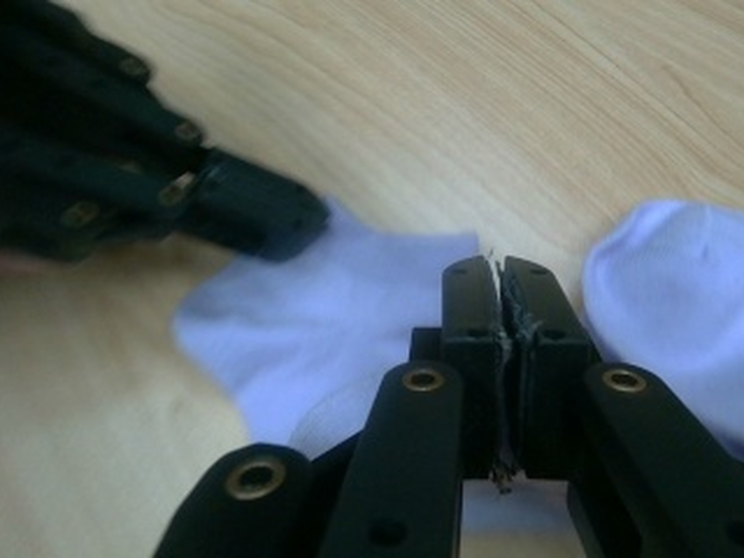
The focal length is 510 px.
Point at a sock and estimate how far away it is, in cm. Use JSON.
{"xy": [294, 326], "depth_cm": 16.3}
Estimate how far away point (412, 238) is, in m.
0.177
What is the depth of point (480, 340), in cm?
8.2
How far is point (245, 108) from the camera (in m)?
0.212
